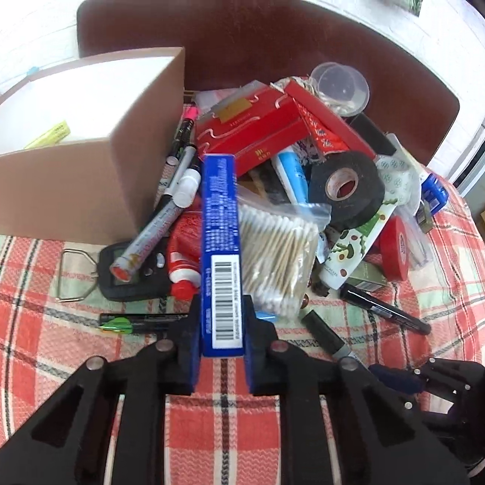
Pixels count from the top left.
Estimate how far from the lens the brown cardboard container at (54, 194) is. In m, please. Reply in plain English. Looking through the camera, the brown cardboard container at (54, 194) is about 0.130 m away.
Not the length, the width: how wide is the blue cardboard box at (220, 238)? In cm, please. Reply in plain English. Side to side, the width of the blue cardboard box at (220, 238) is about 1.9 cm.
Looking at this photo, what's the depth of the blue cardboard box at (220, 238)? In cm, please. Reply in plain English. Seen from the camera, the blue cardboard box at (220, 238) lies at a depth of 11.1 cm.
